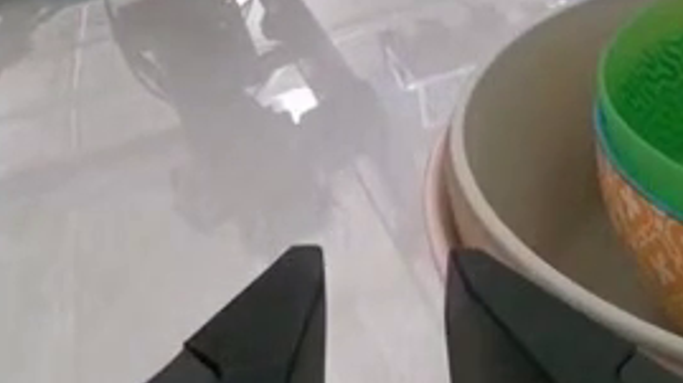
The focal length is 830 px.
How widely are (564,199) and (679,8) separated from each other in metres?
0.063

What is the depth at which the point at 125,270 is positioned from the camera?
13.59 inches

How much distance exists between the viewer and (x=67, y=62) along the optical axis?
1.777 ft

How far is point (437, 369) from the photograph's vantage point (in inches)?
10.78

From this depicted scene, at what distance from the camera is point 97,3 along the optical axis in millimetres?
623

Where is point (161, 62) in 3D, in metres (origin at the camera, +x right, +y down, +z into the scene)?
(-0.115, -0.083, 0.514)

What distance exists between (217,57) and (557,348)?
0.452m

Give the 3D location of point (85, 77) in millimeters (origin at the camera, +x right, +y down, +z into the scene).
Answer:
(-166, -74, 517)

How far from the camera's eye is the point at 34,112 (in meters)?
0.489

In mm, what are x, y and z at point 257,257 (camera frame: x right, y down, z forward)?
(-34, 26, 335)

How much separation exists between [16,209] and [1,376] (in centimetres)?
12.1

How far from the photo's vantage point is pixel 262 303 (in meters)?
0.087

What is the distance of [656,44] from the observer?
235 mm

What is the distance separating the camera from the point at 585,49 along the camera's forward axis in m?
0.243

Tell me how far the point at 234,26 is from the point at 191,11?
57mm

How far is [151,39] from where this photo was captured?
548 mm
